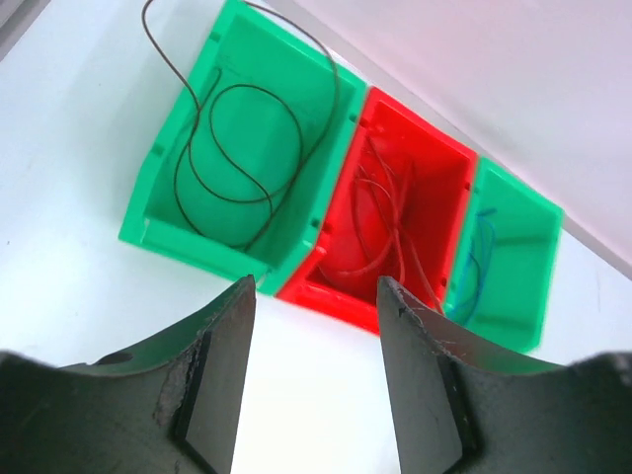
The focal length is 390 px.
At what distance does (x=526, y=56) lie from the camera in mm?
339

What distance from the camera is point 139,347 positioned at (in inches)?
3.30

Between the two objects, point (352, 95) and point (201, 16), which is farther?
point (201, 16)

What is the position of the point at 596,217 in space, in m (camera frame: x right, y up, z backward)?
(0.362, 0.029, -0.498)

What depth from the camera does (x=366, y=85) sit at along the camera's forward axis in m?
0.308

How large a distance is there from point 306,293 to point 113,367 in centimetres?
24.0

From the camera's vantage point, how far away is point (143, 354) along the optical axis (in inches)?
3.06

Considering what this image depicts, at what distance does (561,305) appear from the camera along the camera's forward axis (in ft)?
1.611

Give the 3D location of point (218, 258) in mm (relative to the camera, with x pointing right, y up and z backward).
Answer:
(-73, -13, -280)

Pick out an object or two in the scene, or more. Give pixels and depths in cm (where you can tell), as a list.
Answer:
- bins (148,201)
- green bin (148,221): 26.0 cm

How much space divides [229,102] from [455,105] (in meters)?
0.253

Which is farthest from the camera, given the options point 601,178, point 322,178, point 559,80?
point 601,178

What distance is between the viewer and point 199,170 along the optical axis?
31.9cm

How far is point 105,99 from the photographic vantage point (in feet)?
0.972

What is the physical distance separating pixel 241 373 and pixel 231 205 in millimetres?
222

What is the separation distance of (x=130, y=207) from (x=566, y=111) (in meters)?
0.399

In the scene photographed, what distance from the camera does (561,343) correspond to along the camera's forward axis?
0.484 meters

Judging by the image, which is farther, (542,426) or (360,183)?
(360,183)
